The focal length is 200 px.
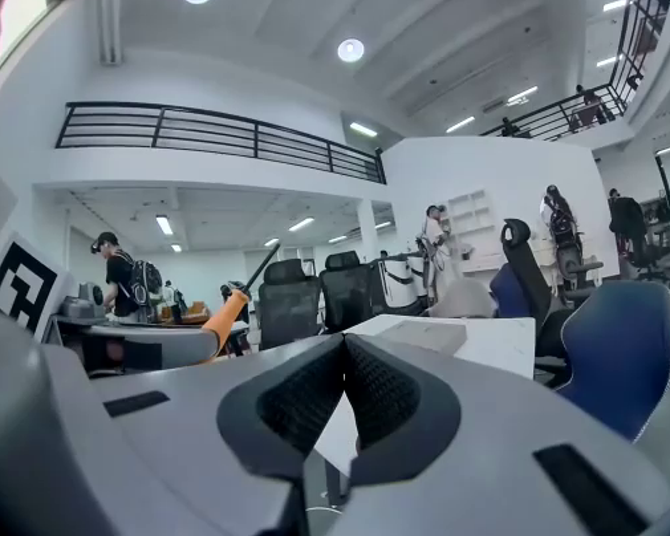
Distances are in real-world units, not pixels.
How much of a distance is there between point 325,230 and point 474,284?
5.213 metres

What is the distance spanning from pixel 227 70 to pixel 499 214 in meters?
5.433

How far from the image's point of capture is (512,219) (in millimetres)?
901

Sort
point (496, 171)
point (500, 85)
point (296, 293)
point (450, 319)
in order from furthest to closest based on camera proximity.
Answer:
point (500, 85) → point (496, 171) → point (296, 293) → point (450, 319)

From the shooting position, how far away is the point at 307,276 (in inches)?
54.96

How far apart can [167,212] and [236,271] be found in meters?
3.354

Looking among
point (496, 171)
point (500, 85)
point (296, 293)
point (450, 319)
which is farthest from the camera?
point (500, 85)

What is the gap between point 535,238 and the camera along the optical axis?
217.6 centimetres

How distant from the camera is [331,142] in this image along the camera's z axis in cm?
355.4

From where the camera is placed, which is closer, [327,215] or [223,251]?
[327,215]

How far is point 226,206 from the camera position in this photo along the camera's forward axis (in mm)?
3606

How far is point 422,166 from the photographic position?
3.452 meters

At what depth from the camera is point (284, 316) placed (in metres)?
1.378

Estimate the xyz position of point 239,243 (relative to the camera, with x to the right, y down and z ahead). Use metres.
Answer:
(-2.979, -0.705, 5.923)

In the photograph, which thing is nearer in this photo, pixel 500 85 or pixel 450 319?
pixel 450 319

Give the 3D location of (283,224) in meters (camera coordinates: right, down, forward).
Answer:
(-1.401, -1.135, 5.217)

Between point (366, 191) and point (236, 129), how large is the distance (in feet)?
8.685

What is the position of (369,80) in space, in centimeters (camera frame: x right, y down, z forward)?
(87.4, -504.8, 396.1)

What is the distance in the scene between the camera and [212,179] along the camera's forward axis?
2260mm

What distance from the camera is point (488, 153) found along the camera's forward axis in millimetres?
2463

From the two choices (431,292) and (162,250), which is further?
(162,250)

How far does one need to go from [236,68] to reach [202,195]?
251.0 cm

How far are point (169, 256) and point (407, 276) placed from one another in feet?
21.459
